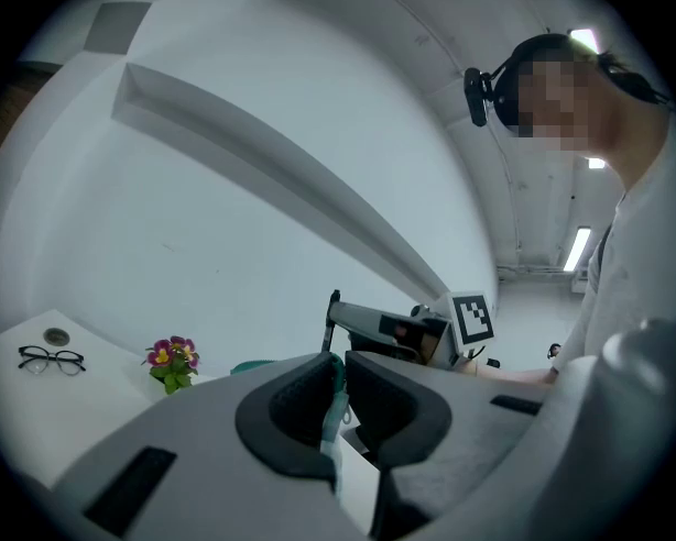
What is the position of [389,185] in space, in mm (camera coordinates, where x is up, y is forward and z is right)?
(378, 671, 226)

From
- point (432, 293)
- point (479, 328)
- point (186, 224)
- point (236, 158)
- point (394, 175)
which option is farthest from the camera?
point (432, 293)

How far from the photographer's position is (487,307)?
0.506 feet

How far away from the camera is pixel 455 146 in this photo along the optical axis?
4.576 ft

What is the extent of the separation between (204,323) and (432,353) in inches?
23.67

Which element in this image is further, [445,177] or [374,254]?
[445,177]

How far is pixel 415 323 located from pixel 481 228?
8.713ft

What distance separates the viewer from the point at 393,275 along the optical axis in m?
0.935

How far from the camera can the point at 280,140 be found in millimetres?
430

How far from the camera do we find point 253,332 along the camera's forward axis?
1.714 feet

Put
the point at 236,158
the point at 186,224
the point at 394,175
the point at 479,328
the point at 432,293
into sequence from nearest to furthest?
the point at 479,328 < the point at 186,224 < the point at 236,158 < the point at 394,175 < the point at 432,293

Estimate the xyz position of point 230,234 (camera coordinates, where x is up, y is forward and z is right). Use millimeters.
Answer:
(117, 483, -350)

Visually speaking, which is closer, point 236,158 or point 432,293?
point 236,158

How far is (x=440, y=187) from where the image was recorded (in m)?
1.018

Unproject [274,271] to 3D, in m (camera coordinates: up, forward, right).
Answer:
(-0.002, 0.567, -0.224)

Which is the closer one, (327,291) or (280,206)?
(280,206)

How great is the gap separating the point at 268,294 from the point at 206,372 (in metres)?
0.354

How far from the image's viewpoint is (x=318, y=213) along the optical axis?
26.06 inches

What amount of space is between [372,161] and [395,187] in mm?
165

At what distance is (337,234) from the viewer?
0.714 metres

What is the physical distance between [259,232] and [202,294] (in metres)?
0.276

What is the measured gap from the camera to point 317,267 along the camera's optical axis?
663mm

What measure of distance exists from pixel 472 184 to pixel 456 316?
2596 mm
